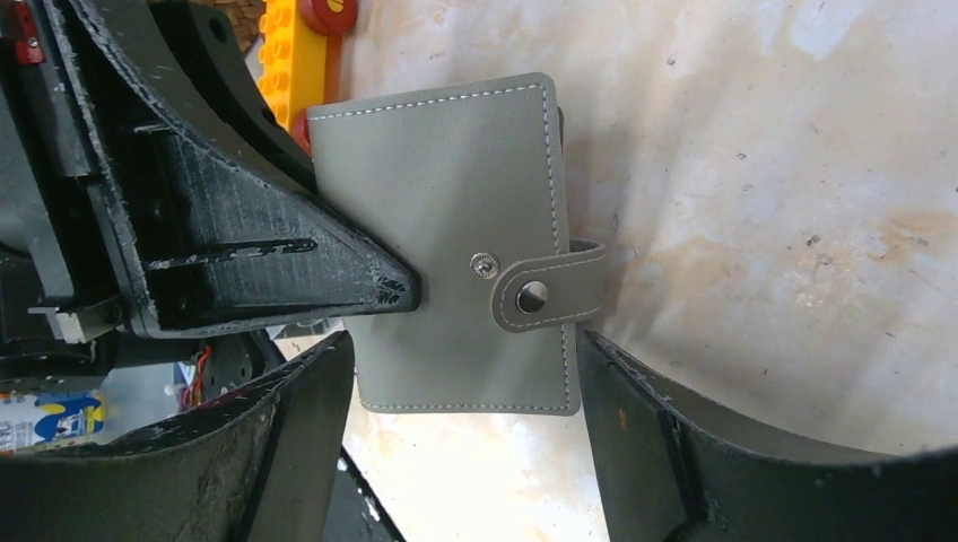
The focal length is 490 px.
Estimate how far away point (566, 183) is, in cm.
16.8
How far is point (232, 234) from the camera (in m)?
0.151
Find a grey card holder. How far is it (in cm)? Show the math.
Location: (452, 192)
Opposite edges: (430, 89), (469, 411)
Size in pixels = sqrt((469 - 430)^2 + (411 - 89)^2) = 324 px
Physical size ≈ 9.8 cm
Depth = focal length * physical size / size in pixels = 490 * 9.8 / 324 = 14.8 cm
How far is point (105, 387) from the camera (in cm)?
63.3
